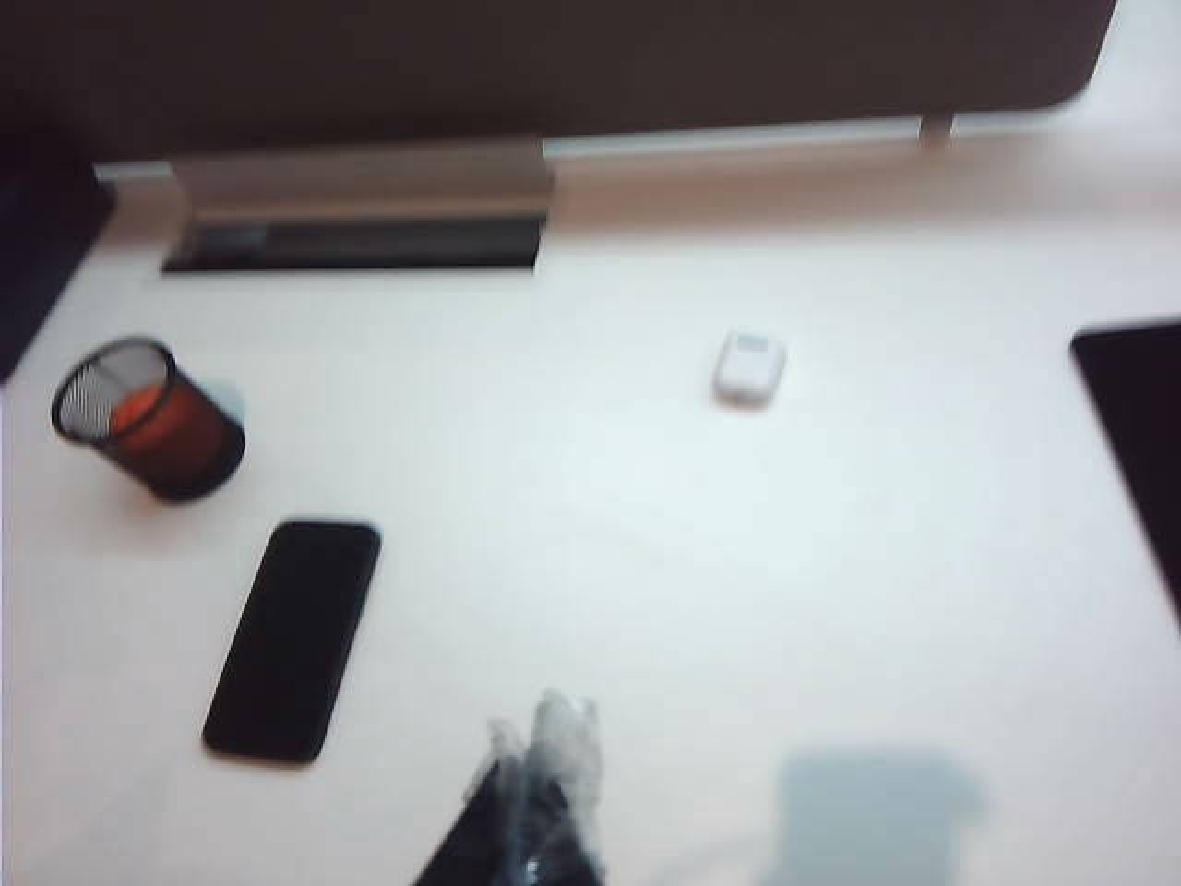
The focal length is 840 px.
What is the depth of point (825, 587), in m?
0.508
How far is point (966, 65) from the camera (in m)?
0.615
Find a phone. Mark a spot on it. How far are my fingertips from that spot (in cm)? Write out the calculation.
Where the fingertips would meet: at (522, 767), depth ≈ 9.6 cm
Phone: at (288, 650), depth ≈ 54.5 cm
Forward = object depth - fingertip depth = 54.5 - 9.6 = 44.9 cm
Right of the fingertips ≈ -19.3 cm
Down from the fingertips ≈ 9.9 cm
Total distance = √(forward² + right² + down²) = √(44.9² + (-19.3)² + 9.9²) = 49.9 cm
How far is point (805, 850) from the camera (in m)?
0.437
